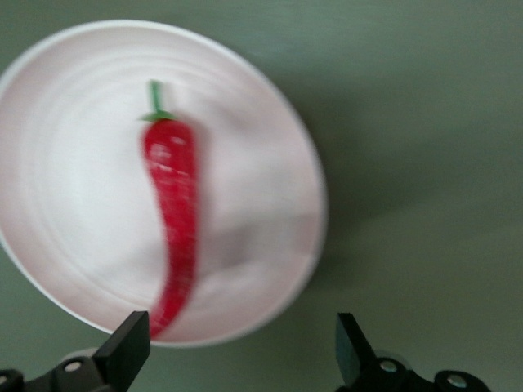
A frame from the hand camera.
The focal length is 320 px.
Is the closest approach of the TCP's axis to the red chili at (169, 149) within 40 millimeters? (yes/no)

no

